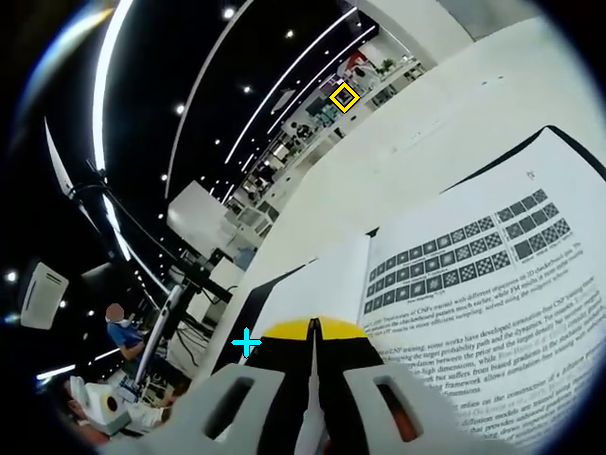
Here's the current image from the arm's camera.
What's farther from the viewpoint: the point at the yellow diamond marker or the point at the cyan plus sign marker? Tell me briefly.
That's the point at the yellow diamond marker.

